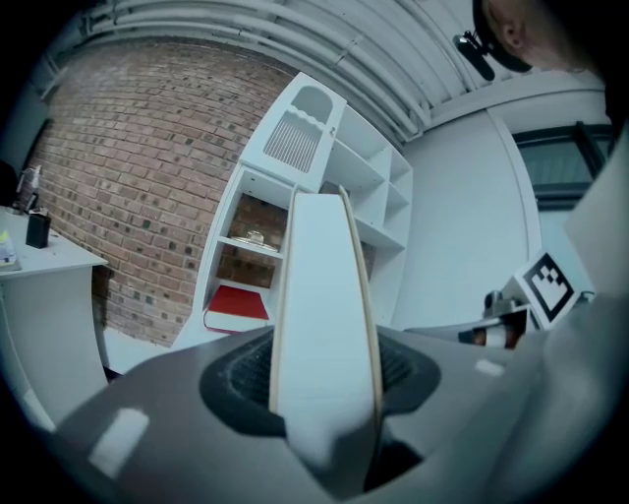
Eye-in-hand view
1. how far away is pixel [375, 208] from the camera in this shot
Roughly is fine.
about 80 cm
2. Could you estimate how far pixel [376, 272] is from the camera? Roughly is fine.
about 103 cm
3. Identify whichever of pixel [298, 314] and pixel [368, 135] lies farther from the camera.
pixel [368, 135]
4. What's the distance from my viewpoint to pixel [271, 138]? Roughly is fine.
about 45 cm
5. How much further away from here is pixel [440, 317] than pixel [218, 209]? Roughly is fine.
about 38 cm
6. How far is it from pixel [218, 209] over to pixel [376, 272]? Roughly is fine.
about 101 cm
